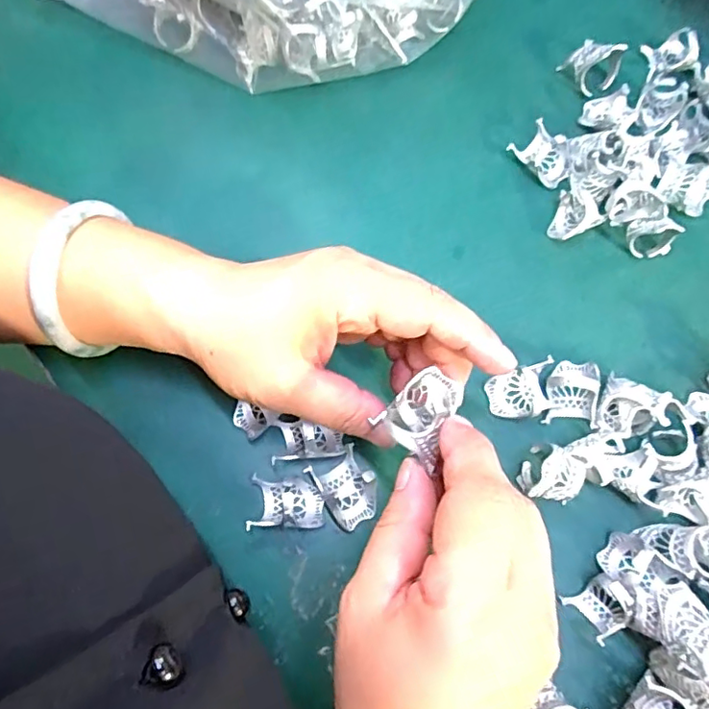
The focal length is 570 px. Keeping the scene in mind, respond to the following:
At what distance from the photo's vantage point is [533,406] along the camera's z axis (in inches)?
11.17

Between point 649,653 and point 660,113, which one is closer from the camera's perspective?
point 649,653

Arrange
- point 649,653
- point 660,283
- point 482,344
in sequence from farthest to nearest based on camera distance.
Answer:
point 660,283 → point 649,653 → point 482,344

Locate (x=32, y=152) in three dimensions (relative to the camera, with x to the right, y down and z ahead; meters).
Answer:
(-0.179, -0.112, 0.316)

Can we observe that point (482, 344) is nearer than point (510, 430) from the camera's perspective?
Yes

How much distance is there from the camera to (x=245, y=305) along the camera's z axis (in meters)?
0.221

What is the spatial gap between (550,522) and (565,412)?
54mm

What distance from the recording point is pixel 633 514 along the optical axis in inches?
10.80

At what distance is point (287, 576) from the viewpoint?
0.851 ft

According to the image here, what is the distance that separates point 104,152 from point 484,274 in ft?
0.725

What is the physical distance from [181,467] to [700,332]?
0.276m

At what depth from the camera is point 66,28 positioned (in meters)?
0.337

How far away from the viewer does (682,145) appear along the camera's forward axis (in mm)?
325

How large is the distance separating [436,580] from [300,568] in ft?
0.362

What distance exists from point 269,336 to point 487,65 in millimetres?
234

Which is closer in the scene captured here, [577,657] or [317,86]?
[577,657]

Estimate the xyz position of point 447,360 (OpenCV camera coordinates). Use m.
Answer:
(0.038, 0.003, 0.233)

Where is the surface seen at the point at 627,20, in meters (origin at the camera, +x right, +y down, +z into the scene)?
(0.173, -0.211, 0.360)

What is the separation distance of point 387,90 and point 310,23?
0.055m

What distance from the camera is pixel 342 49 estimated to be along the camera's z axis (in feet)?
1.104

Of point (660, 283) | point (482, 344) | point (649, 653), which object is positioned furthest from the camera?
point (660, 283)

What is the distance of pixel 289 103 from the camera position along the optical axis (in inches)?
13.09

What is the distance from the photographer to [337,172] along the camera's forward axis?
1.049 ft
